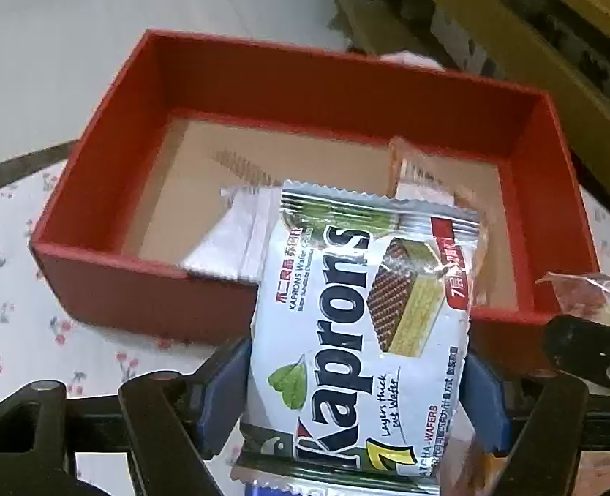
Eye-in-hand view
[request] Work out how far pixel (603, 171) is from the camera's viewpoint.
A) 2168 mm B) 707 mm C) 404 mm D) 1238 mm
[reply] C
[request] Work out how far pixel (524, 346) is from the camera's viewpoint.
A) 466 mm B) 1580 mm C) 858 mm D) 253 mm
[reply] D
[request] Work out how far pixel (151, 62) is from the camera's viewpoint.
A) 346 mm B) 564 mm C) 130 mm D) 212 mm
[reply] A
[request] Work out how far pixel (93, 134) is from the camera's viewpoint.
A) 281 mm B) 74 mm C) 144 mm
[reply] A
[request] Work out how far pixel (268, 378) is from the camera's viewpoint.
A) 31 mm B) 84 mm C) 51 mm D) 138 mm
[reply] D
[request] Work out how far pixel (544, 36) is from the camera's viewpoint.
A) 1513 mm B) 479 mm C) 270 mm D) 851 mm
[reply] B
